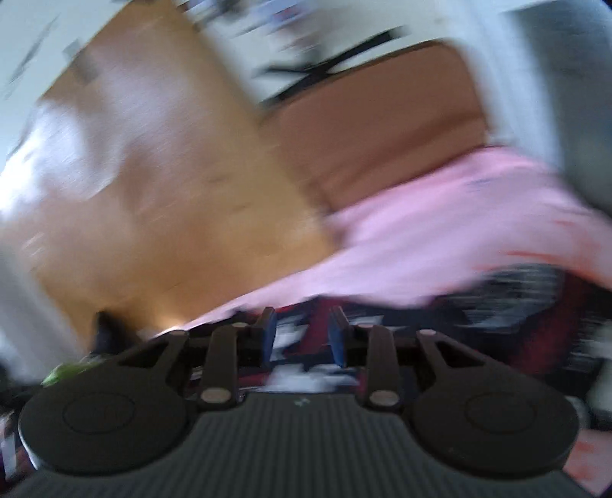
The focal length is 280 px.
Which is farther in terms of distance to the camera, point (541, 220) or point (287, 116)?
point (287, 116)

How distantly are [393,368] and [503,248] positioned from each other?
220 mm

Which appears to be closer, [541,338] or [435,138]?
[541,338]

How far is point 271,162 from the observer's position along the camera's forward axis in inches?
13.00

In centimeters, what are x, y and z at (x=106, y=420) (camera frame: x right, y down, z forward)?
(-4.3, 3.5, 4.2)

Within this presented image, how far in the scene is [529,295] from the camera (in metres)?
0.166

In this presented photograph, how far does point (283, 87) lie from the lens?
292mm

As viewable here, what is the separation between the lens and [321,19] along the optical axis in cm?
24.9

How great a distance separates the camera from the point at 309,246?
1.256 ft

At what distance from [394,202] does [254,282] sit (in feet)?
0.753

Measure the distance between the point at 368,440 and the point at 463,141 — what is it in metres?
0.359

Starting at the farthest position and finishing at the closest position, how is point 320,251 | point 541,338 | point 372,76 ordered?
point 320,251 → point 372,76 → point 541,338

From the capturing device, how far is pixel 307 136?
0.314m

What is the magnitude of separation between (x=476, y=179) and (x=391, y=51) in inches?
7.35

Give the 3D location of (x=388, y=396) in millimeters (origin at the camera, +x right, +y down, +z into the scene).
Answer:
(18, 31, 57)

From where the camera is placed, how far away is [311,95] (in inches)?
11.43

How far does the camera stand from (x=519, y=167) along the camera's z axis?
277 millimetres
